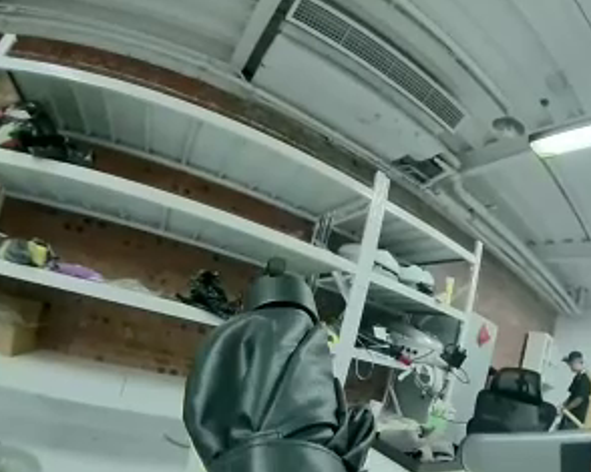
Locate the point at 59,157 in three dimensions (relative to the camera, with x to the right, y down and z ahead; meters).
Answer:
(-0.900, -0.368, 1.056)

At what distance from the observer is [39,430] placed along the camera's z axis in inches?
41.26

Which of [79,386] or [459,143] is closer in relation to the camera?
[79,386]

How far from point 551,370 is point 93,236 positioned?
17.660ft

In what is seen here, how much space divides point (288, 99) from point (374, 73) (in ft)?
2.070

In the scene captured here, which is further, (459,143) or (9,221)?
(459,143)

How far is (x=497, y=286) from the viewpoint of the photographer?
329.0 cm

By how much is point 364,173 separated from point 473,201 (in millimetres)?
962

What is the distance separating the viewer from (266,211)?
6.811ft

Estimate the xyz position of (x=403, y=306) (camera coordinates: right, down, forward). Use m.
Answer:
(0.799, 0.486, 2.153)

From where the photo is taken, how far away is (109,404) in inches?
36.66

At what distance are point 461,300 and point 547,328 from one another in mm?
3342

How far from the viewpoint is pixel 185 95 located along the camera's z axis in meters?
2.018

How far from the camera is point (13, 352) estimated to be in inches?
38.41

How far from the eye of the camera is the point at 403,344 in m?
1.805

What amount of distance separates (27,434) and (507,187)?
13.382 feet

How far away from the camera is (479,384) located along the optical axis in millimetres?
1981

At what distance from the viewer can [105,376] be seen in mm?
1187

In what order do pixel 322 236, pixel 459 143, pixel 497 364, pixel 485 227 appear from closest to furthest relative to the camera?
pixel 322 236 < pixel 459 143 < pixel 485 227 < pixel 497 364

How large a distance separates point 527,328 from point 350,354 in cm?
370.9

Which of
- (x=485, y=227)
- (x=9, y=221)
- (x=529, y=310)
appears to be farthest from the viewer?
(x=529, y=310)

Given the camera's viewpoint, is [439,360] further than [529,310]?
No

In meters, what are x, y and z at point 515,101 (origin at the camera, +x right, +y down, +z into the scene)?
(1.465, -1.011, 1.906)
